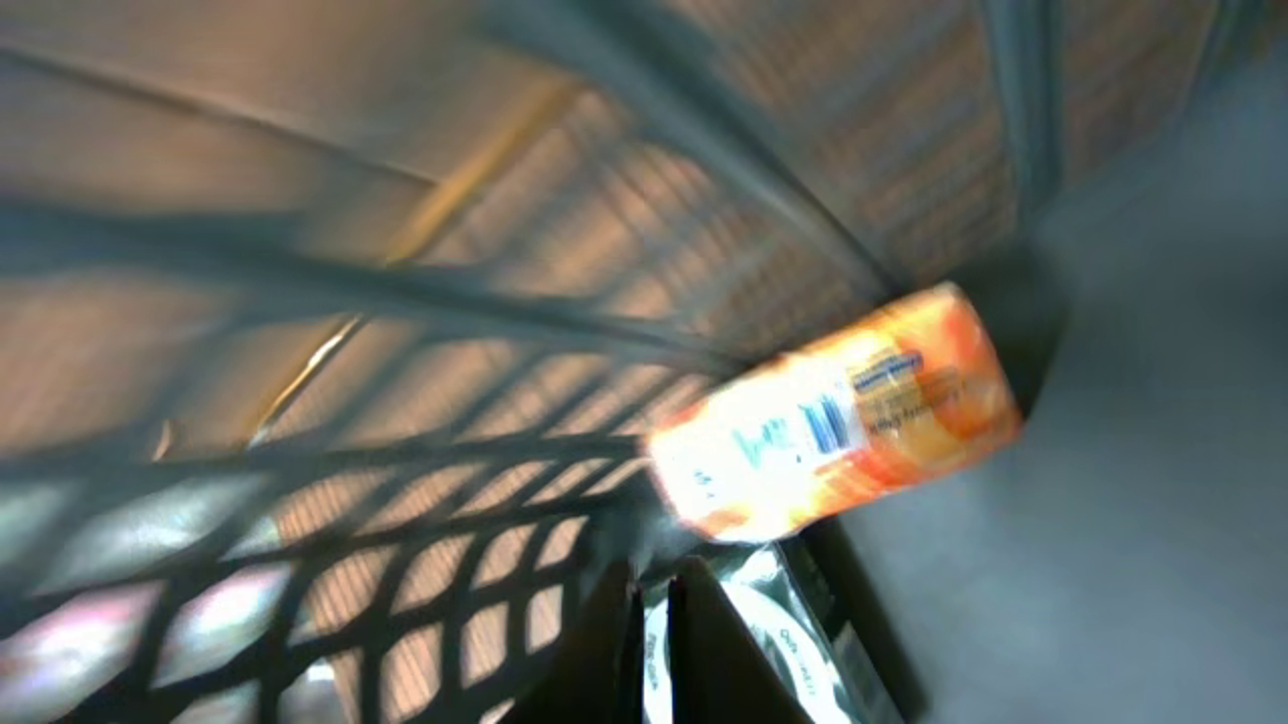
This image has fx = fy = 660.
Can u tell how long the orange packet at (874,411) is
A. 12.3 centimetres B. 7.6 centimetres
B
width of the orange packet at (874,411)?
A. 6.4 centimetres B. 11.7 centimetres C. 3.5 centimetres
C
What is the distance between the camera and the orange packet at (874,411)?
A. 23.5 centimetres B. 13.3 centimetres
B
